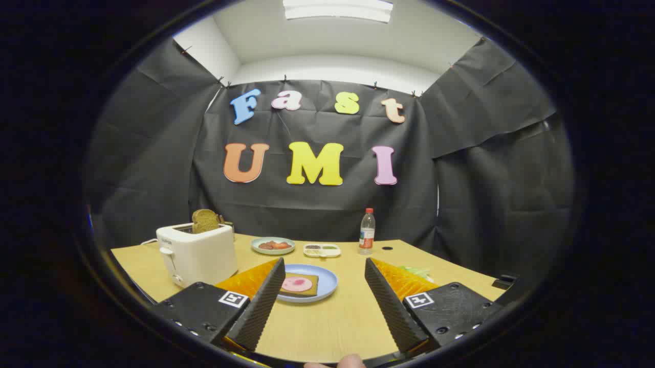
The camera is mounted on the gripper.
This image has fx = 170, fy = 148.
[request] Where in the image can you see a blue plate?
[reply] 327,284
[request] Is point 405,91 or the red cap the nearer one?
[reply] The red cap
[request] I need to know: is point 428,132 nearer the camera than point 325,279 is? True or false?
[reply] False
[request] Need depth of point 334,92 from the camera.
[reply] Roughly 43.9 inches
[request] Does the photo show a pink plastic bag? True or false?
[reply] False
